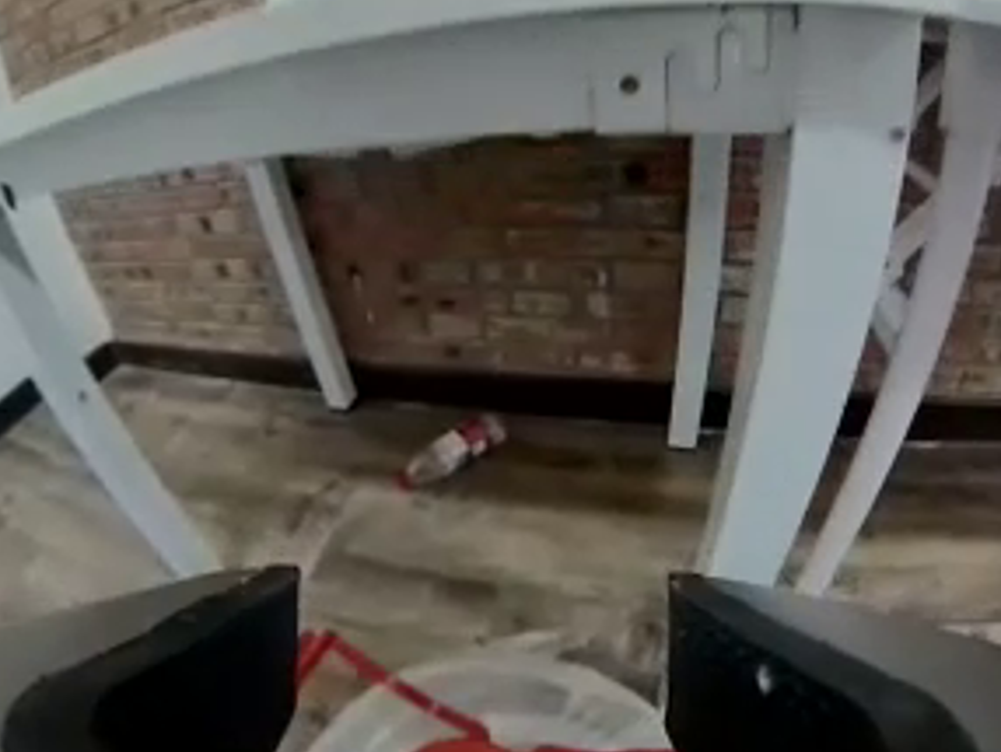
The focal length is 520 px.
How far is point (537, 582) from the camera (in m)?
0.741
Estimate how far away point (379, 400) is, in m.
1.156
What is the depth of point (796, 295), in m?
0.214
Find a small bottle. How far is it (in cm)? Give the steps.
Location: (453, 449)
Endpoints: (402, 481), (498, 424)
Size in pixels = sqrt((498 - 402)**2 + (481 - 424)**2) = 112 px
Physical size ~ 20.8 cm
Distance = focal length * physical size / size in pixels = 520 * 20.8 / 112 = 96.6 cm
